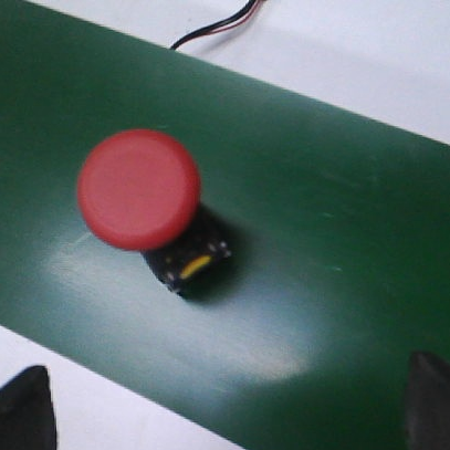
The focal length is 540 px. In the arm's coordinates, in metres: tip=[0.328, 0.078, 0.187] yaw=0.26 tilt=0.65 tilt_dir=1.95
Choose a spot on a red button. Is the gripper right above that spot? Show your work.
Red button: pixel (140, 179)
Going straight down, the gripper lands at: (260, 406)
Gap right in the image ≈ -0.029 m
Gap up in the image ≈ 0.063 m
Image right, in the arm's axes = (cos(yaw), sin(yaw)) = (cos(0.26), sin(0.26)) = (0.966, 0.257)
Image up, in the arm's axes = (-sin(yaw), cos(yaw)) = (-0.257, 0.966)
Move = gap right × image right + gap up × image up = -0.029 × (0.966, 0.257) + 0.063 × (-0.257, 0.966) = (-0.044, 0.053) m
Target = tip + move = (0.328, 0.078) + (-0.044, 0.053) = (0.284, 0.131) m
Distance to move = √((-0.044)² + 0.053²) = 0.069 m
Lined up (within 0.02 m)? 0.069 ≥ 0.02, so no
